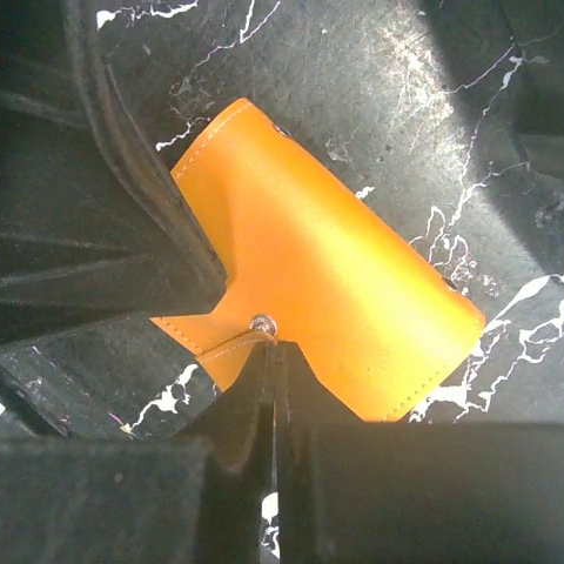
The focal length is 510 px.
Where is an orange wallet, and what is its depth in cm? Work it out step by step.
Pixel: (340, 293)
Edges: (212, 376), (368, 208)
Apparent size = √((368 − 212)² + (376 − 208)²) = 229 px
Real size ≈ 7.3 cm
Distance from the camera = focal length × real size ÷ apparent size = 510 × 7.3 ÷ 229 = 16.3 cm
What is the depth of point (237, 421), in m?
0.085
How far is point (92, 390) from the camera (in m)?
0.211
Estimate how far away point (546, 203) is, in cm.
16.6
